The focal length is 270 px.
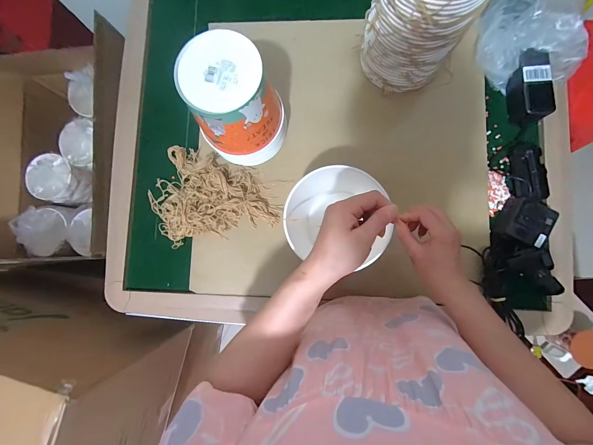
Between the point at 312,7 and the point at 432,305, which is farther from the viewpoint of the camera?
the point at 312,7

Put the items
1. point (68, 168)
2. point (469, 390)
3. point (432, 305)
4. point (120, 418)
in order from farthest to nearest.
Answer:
point (68, 168) > point (120, 418) > point (432, 305) > point (469, 390)

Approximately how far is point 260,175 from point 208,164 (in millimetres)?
109

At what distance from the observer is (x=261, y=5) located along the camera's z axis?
642 millimetres

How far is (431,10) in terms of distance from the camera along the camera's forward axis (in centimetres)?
37.1

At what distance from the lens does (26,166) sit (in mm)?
932

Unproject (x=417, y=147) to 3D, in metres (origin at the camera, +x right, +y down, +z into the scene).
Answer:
(0.263, -0.164, 0.591)

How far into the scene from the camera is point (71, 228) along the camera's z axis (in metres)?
0.933

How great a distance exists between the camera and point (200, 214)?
21.13 inches

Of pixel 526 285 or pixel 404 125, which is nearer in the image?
pixel 526 285

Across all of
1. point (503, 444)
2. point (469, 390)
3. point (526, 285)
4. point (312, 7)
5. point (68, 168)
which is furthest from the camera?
point (68, 168)

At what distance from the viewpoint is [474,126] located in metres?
0.545

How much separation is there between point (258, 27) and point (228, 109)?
0.313m

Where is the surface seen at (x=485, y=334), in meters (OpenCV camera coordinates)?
(0.225, 0.133, 0.323)

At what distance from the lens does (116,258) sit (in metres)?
0.572

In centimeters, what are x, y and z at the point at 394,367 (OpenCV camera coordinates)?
(10.5, 15.5, 29.0)

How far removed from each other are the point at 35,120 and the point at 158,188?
801mm

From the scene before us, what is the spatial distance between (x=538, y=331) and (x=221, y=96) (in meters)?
0.702

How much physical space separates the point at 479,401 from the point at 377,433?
96 mm

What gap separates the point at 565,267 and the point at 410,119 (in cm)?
41.8

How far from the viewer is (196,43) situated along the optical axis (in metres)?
0.403

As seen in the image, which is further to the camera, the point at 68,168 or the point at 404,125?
the point at 68,168

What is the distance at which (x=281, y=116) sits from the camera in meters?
0.517
